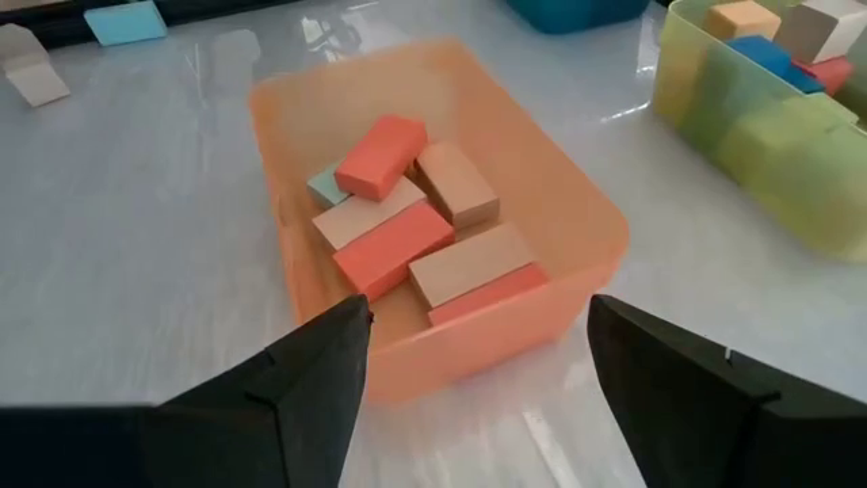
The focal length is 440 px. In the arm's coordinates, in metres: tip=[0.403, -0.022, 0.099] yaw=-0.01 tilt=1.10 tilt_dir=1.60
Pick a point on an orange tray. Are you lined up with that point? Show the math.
Orange tray: pixel (423, 82)
Where the gripper would land, going straight down: (475, 449)
Error right in the image ≈ -0.021 m
Error up in the image ≈ 0.200 m
Image right, in the arm's axes = (cos(yaw), sin(yaw)) = (cos(-0.01), sin(-0.01)) = (1.000, -0.010)
Image up, in the arm's axes = (-sin(yaw), cos(yaw)) = (0.010, 1.000)
Move = error right · image right + error up · image up = -0.021 · (1.000, -0.010) + 0.200 · (0.010, 1.000) = (-0.019, 0.200) m
Target = tip + move = (0.403, -0.022) + (-0.019, 0.200) = (0.384, 0.178) m
Distance to move = √((-0.019)² + 0.200²) = 0.201 m
Lined up (within 0.02 m)? 0.201 ≥ 0.02, so no
